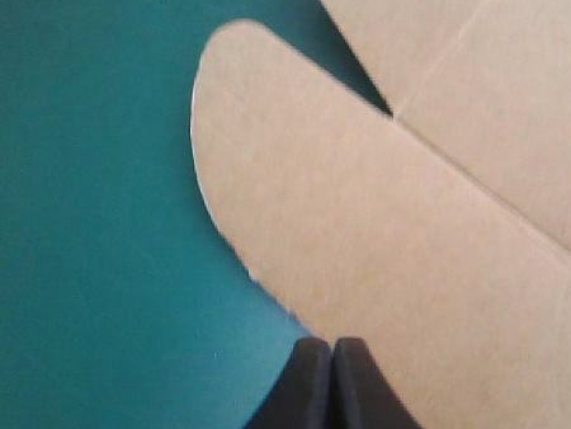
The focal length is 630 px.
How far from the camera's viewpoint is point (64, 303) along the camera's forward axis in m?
0.317

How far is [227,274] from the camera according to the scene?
0.303 meters

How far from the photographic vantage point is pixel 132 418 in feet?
0.973

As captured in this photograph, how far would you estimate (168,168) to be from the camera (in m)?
0.322

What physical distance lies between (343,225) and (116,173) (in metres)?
0.124

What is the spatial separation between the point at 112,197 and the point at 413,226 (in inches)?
6.04

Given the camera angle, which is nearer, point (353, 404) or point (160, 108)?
point (353, 404)

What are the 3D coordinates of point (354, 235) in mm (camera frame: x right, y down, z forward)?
(31, 9, 278)

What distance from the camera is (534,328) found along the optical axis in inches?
10.03

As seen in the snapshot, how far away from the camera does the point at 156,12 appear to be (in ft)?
1.124

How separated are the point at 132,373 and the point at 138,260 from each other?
2.12 inches

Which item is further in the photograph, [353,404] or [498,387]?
[498,387]

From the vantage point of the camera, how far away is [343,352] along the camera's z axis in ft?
0.360

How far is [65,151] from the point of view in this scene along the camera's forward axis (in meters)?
0.337

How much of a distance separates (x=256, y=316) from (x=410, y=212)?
87mm

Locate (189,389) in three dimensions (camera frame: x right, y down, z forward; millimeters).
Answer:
(-44, 81, 294)
